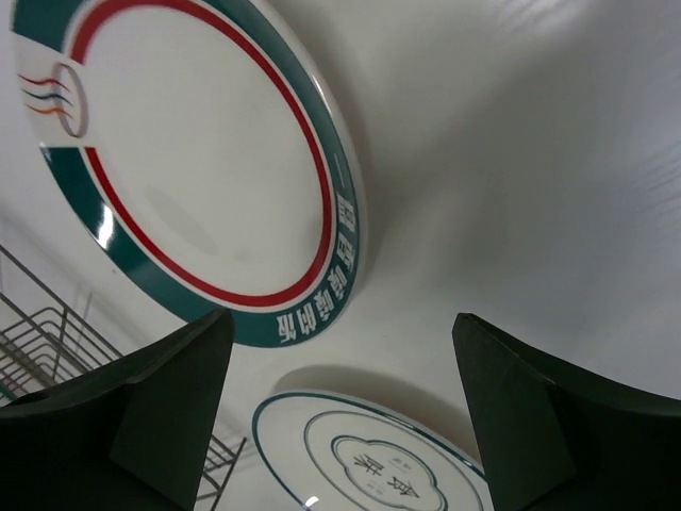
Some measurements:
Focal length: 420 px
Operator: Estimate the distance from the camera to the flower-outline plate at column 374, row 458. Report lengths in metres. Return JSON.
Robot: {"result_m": 0.290}
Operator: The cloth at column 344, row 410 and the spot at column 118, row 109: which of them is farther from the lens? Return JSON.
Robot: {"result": null}
